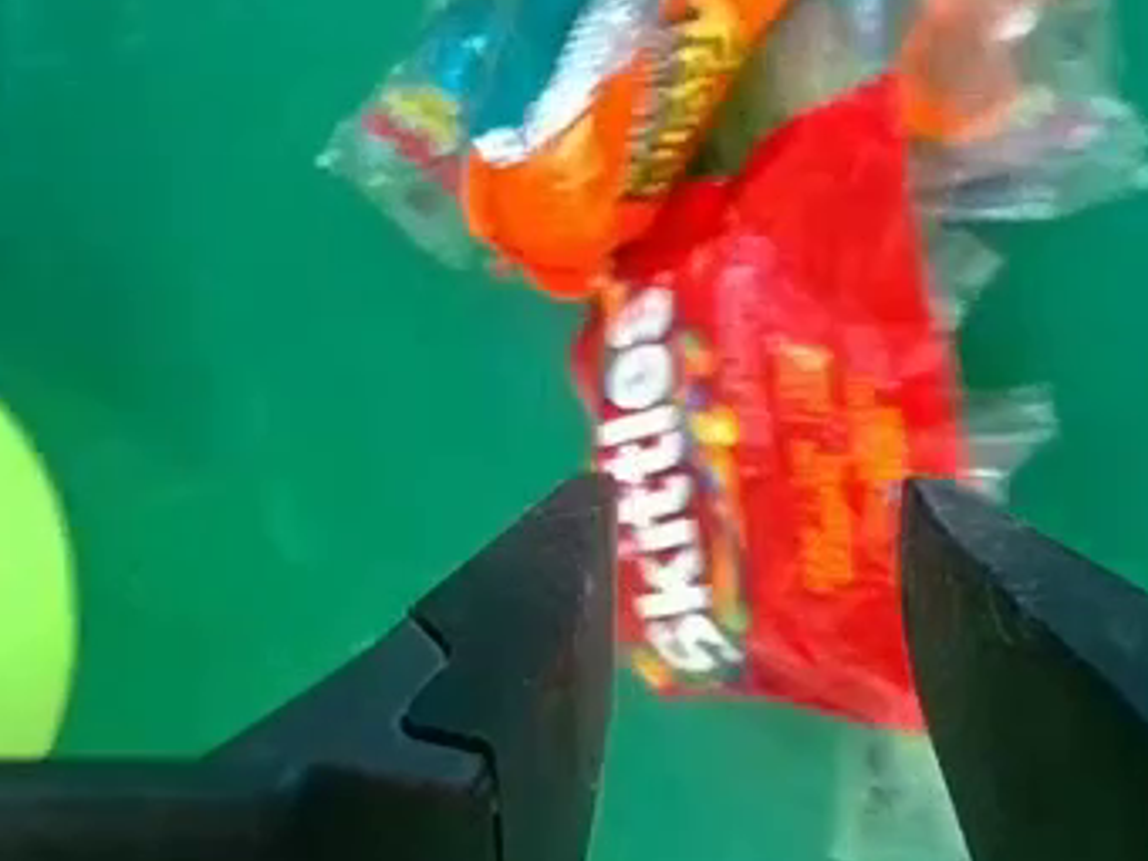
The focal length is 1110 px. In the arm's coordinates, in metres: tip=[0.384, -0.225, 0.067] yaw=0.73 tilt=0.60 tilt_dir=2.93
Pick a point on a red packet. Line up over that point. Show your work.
Red packet: pixel (764, 362)
Going straight down, the gripper lands at: (869, 526)
Offset right in the image: about -0.015 m
Offset up in the image: about 0.023 m
Image right, in the arm's axes = (cos(yaw), sin(yaw)) = (cos(0.73), sin(0.73)) = (0.745, 0.667)
Image up, in the arm's axes = (-sin(yaw), cos(yaw)) = (-0.667, 0.745)
Move = offset right * image right + offset up * image up = -0.015 * (0.745, 0.667) + 0.023 * (-0.667, 0.745) = (-0.027, 0.007) m
Goal = tip + move = (0.384, -0.225) + (-0.027, 0.007) = (0.357, -0.218) m
Length of the move = sqrt((-0.027)^2 + 0.007^2) = 0.028 m
Lined up to begin with (within 0.02 m)? 0.028 >= 0.02, so no
